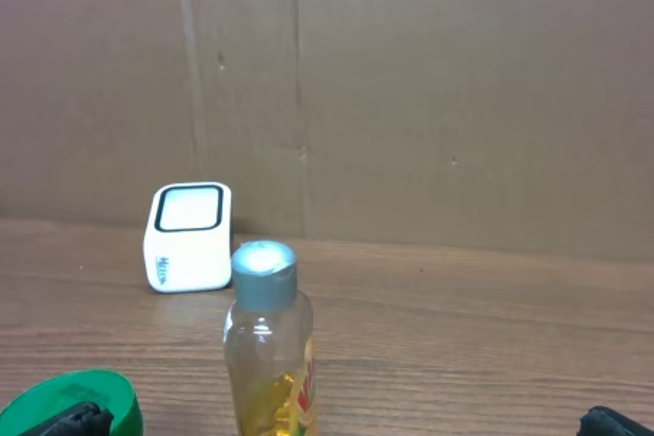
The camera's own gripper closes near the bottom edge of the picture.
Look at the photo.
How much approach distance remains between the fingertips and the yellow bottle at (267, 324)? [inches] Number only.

4.7

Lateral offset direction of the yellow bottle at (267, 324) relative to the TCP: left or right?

left

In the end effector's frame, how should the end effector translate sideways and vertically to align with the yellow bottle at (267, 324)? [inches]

1.7 left, 2.0 down

